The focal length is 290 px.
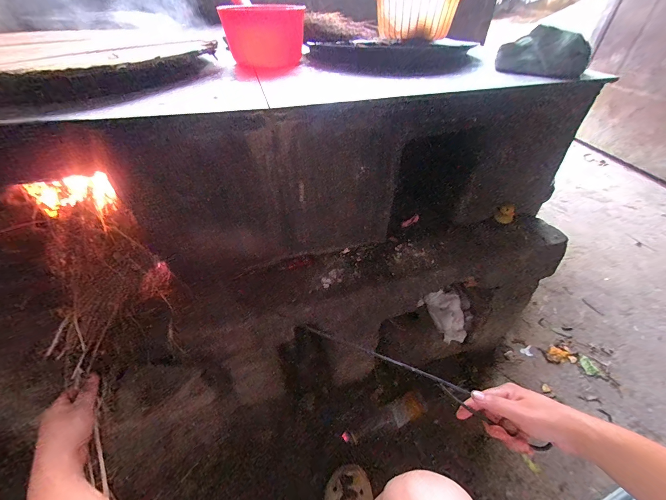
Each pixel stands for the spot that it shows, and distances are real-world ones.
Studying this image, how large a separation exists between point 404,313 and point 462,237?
0.869 feet

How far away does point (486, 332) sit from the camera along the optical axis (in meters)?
0.82

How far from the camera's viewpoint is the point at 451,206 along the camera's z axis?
28.56 inches

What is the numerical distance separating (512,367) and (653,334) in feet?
1.63

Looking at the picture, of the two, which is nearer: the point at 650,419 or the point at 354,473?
the point at 354,473

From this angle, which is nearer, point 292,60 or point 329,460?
point 292,60

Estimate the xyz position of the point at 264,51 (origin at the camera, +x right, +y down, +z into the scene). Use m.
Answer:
(-0.151, -0.440, 0.638)

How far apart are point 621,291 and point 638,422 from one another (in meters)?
0.50

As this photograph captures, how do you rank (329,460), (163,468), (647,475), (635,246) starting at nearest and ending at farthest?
(647,475) → (163,468) → (329,460) → (635,246)

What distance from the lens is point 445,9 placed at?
2.670 ft

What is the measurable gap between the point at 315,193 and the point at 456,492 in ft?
1.58

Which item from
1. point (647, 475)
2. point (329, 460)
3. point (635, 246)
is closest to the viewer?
point (647, 475)

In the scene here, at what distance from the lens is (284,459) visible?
731 millimetres

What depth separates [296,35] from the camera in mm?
633

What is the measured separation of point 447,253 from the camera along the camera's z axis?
776 millimetres

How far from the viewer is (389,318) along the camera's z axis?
0.83m

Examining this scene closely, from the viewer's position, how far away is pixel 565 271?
3.745ft

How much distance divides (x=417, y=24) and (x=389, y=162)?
1.831 feet

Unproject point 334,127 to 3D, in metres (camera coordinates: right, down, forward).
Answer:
(0.003, -0.205, 0.480)

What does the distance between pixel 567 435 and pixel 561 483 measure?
592 mm

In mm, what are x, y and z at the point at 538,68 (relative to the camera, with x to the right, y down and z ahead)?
(408, -360, 569)

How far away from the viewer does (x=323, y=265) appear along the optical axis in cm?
65.7
